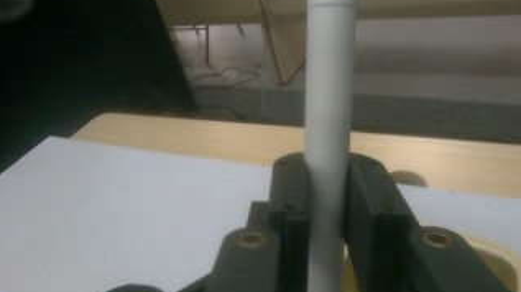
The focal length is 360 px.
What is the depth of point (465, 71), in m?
1.65
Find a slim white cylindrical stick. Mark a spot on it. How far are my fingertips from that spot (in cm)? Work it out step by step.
Where the fingertips would meet: at (321, 180), depth ≈ 11.2 cm
Slim white cylindrical stick: at (334, 9), depth ≈ 8.0 cm
Forward = object depth − fingertip depth = 8.0 − 11.2 = -3.2 cm
Right of the fingertips ≈ 0.0 cm
Down from the fingertips ≈ -4.0 cm
Distance = √(forward² + right² + down²) = √((-3.2)² + 0.0² + (-4.0)²) = 5.1 cm
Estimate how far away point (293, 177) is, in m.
0.09
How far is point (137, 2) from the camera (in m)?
1.23
